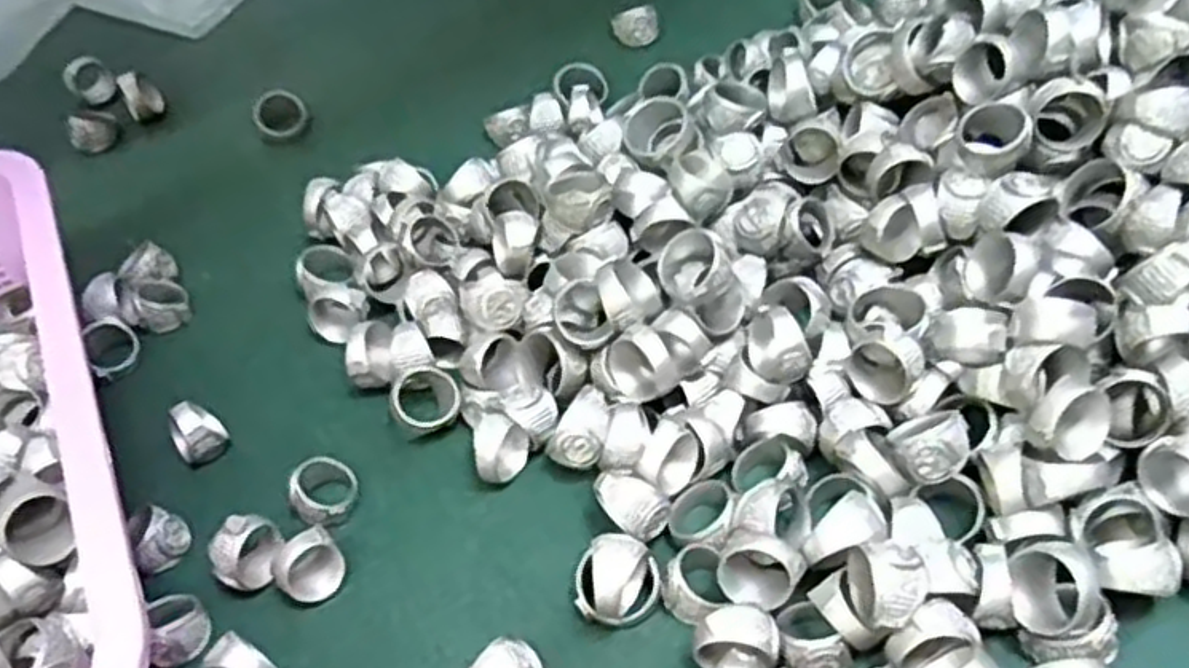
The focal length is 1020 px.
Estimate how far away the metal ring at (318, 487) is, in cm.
37.9
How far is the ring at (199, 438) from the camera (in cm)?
40.5
